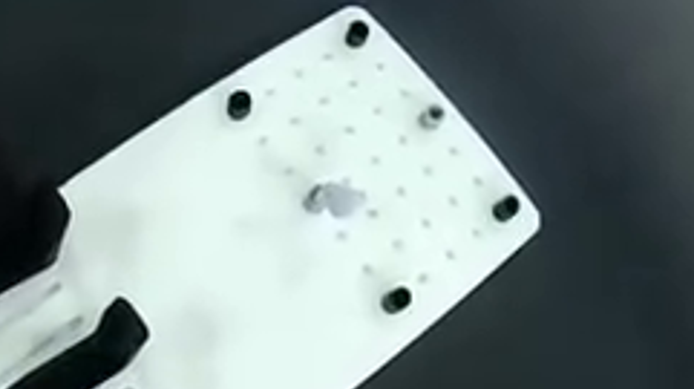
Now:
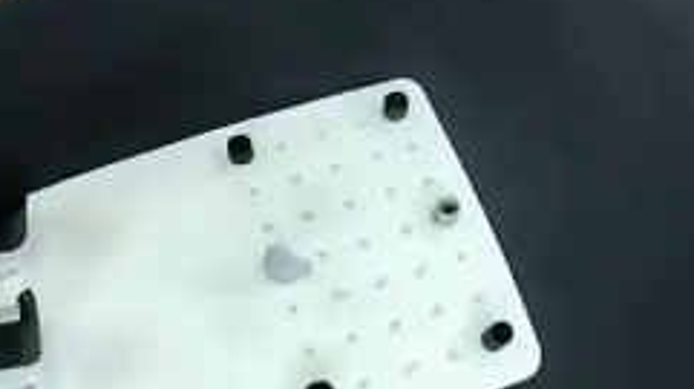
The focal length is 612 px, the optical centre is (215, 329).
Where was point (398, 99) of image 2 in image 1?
[359, 27]
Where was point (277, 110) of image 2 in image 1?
[251, 61]
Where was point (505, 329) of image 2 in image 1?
[513, 201]
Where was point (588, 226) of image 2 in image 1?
[534, 99]
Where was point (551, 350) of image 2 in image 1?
[544, 207]
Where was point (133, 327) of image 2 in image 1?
[206, 297]
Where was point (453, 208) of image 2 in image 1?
[439, 112]
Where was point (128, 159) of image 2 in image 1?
[127, 142]
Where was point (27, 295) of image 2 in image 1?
[118, 302]
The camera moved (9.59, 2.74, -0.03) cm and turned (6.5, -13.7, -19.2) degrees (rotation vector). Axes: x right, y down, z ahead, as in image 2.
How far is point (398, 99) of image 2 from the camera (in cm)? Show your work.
In image 1: (359, 27)
Lens distortion: too large to triangulate
Depth ≈ 26.7 cm
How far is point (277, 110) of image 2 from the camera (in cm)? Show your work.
In image 1: (251, 61)
Lens distortion: too large to triangulate
Depth ≈ 29.4 cm
